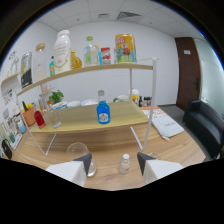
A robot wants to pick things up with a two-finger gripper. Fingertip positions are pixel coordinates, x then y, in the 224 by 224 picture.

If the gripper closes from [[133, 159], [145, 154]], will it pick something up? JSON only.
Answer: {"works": false, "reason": "misses"}

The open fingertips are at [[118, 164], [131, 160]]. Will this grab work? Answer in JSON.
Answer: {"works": true}

